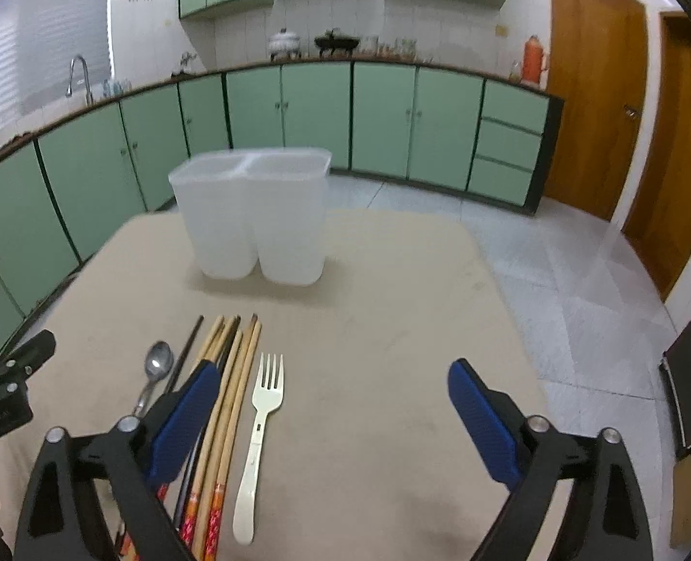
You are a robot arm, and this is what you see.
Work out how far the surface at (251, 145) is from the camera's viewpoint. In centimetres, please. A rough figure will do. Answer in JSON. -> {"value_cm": 191}
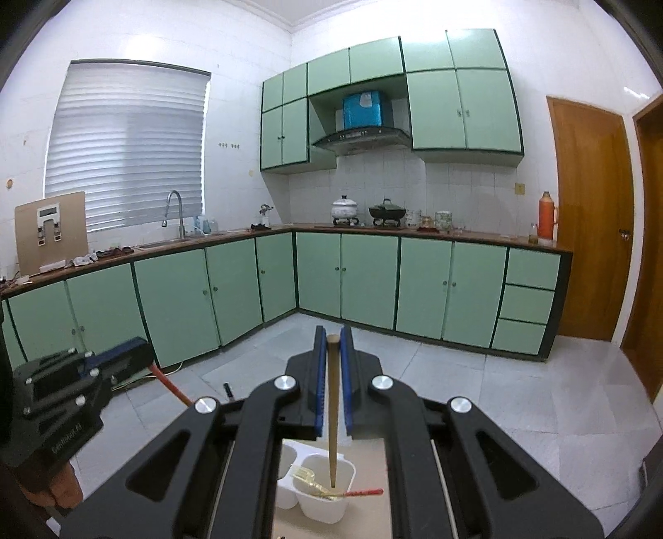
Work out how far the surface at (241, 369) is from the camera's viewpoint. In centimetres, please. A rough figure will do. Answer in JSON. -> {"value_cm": 145}
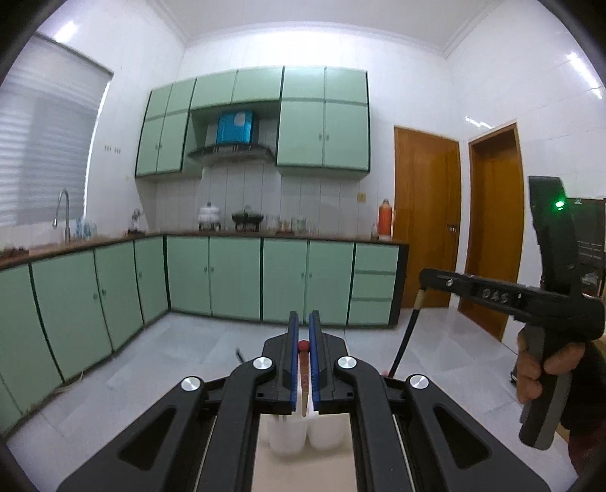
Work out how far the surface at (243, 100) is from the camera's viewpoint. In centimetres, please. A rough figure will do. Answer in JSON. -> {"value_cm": 170}
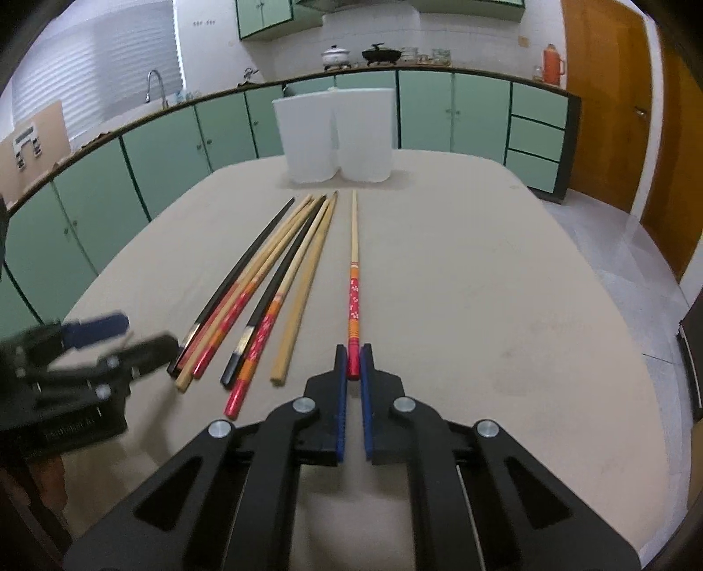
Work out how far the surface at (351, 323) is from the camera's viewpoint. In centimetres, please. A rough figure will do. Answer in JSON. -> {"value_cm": 15}
